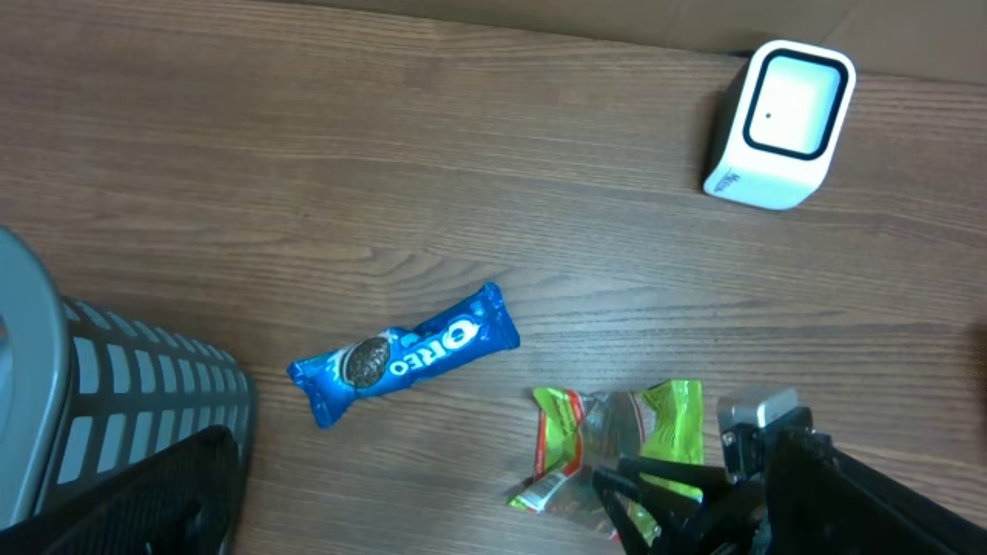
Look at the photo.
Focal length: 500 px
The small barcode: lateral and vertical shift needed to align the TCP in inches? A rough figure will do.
right by 1 inch, down by 10 inches
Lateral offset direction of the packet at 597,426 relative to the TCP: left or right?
right
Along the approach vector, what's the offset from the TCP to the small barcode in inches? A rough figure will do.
8 inches
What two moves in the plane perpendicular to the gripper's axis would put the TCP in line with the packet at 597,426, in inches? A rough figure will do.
right by 3 inches; down by 9 inches
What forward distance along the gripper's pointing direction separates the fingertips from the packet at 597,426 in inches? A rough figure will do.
10 inches
